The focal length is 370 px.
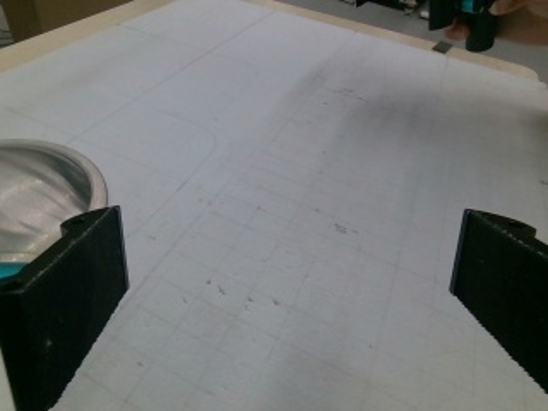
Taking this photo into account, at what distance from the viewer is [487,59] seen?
53.5 centimetres

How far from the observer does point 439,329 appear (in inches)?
8.21

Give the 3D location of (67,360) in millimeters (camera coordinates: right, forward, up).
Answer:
(-41, 70, -30)

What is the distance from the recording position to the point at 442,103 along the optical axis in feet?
1.336

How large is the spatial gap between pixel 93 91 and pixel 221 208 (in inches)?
7.33

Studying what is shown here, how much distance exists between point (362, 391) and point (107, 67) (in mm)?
363

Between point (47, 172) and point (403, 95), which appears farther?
point (403, 95)

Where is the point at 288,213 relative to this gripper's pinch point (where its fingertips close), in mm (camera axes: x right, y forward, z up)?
(7, 142, 2)

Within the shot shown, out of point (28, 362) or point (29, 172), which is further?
point (29, 172)

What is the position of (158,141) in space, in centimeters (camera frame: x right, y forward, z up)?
(-9.3, 29.2, 5.1)

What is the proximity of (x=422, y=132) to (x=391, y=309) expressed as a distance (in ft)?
0.677

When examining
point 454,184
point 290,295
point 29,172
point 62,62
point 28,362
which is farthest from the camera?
point 62,62

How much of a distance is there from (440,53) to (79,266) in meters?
0.564

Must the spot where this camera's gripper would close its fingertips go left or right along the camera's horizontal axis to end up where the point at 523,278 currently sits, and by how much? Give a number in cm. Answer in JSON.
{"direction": "right", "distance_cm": 4.6}

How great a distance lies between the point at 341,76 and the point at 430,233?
0.764 ft

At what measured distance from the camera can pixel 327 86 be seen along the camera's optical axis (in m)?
0.400

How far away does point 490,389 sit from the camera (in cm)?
18.9

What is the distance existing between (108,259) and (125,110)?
0.264 metres

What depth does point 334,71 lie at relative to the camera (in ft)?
1.413

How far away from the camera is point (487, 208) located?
0.291 meters

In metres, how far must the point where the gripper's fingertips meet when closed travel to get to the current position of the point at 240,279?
0.106

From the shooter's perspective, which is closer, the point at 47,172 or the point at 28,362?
the point at 28,362

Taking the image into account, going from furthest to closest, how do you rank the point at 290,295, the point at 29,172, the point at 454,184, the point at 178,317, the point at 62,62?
the point at 62,62 > the point at 454,184 > the point at 29,172 > the point at 290,295 > the point at 178,317

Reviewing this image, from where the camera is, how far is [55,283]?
0.219 feet

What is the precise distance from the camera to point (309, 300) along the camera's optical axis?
20.9 centimetres

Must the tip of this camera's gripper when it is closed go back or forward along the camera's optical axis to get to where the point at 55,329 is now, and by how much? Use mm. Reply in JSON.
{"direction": "back", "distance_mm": 48}

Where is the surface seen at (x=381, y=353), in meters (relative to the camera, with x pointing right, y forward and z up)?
(0.054, 0.193, -0.076)
